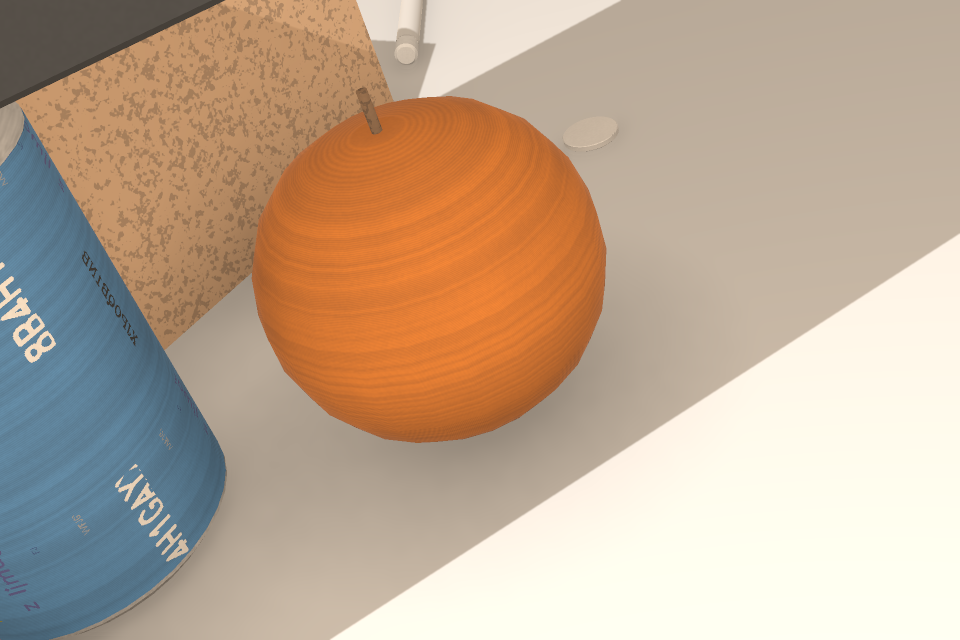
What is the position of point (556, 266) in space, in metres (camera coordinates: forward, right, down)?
(0.246, 0.016, -0.011)

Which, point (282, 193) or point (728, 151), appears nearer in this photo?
point (282, 193)

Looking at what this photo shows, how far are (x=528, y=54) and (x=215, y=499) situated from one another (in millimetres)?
230

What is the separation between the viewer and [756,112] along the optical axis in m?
0.362

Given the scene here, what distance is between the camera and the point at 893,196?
12.20 inches

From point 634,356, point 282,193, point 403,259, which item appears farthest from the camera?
point 634,356

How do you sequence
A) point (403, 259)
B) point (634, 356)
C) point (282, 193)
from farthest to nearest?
1. point (634, 356)
2. point (282, 193)
3. point (403, 259)

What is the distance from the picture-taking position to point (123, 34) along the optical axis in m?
0.129

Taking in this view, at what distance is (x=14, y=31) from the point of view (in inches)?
4.86

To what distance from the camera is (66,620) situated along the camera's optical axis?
0.261 metres

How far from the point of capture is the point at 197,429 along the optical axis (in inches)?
11.08

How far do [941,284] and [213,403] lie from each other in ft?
0.635

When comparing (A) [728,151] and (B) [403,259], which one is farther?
(A) [728,151]

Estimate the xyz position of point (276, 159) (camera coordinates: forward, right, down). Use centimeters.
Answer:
(37.4, -6.5, -5.2)

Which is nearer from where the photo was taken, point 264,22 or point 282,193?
point 282,193

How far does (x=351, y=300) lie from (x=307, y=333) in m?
0.015

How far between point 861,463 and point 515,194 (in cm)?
9.2

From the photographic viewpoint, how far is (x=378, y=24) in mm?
508

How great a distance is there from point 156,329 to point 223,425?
0.167 ft

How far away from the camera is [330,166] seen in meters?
0.250

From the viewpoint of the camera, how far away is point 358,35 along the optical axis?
1.283 feet

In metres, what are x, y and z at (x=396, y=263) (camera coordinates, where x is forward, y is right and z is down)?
(0.235, -0.017, -0.011)

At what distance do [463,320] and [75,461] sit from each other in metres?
0.087
